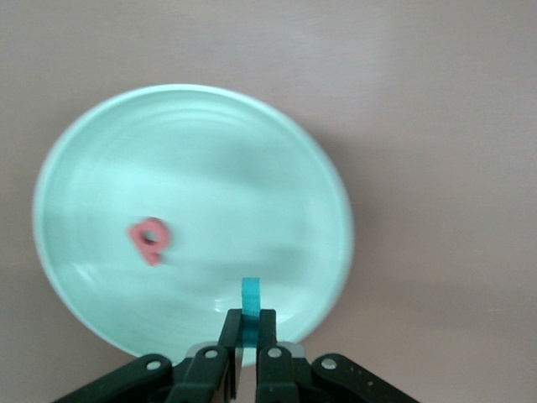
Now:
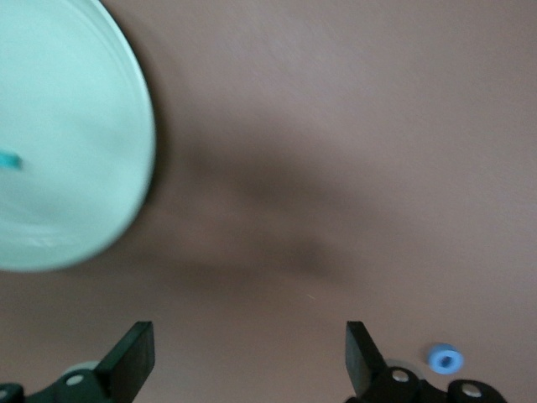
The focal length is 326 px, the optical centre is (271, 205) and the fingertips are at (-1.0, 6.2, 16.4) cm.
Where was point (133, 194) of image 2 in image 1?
[339, 266]
